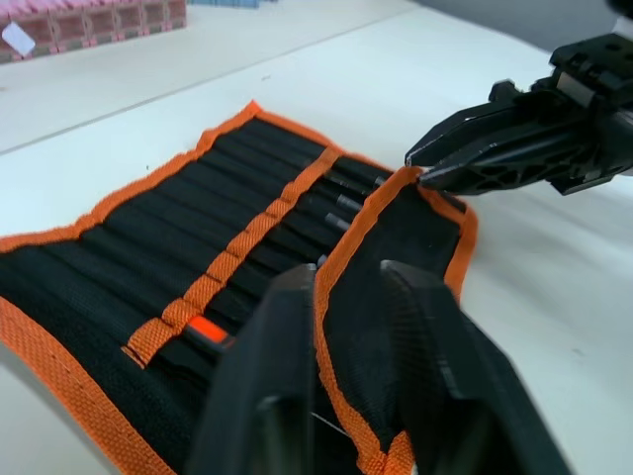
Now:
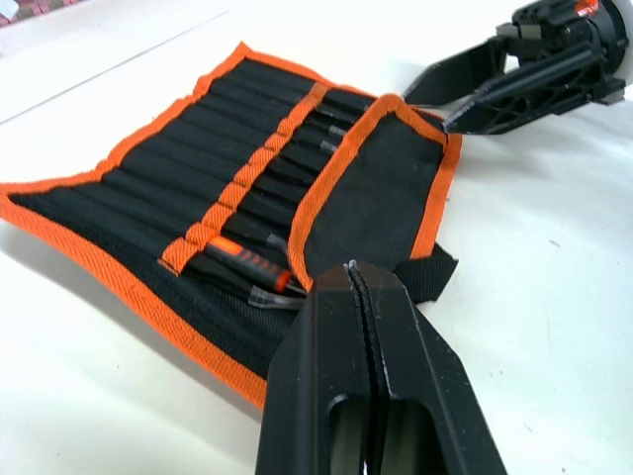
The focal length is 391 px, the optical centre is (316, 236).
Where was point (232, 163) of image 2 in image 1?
[228, 229]
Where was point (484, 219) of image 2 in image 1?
[500, 317]
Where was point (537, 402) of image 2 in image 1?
out of view
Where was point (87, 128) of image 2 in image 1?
[77, 174]
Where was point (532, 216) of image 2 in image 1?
[553, 317]
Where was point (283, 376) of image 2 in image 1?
on the gripper
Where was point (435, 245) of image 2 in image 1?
hidden
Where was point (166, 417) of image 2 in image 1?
out of view
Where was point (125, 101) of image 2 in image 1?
[123, 149]
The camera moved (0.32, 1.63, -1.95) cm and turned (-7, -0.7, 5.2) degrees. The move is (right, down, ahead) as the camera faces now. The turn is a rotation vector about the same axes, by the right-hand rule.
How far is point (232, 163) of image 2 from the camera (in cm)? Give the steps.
Same point in image 1: (228, 229)
Lens distortion: small
Corrected for the turn = (228, 229) rotated by (7, 0.7, -5.2) degrees = (230, 189)
Parallax in y = 189 − 163 = 26 px
Pixels from centre = 189 − 236 = -47 px
Depth = (focal length × move down − pixels from centre × move ahead) / parallax = (391 × 1.63 − (-47) × (-1.95)) / 26 = (637.33 − 91.65) / 26 = 545.68 / 26 = 21.0 cm
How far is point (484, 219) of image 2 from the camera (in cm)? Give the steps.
Same point in image 1: (500, 317)
Lens distortion: small
Corrected for the turn = (500, 317) rotated by (7, 0.7, -5.2) degrees = (507, 252)
Parallax in y = 252 − 219 = 33 px
Pixels from centre = 252 − 236 = 16 px
Depth = (focal length × move down − pixels from centre × move ahead) / parallax = (391 × 1.63 − 16 × (-1.95)) / 33 = (637.33 − (-31.2)) / 33 = 668.53 / 33 = 20.3 cm
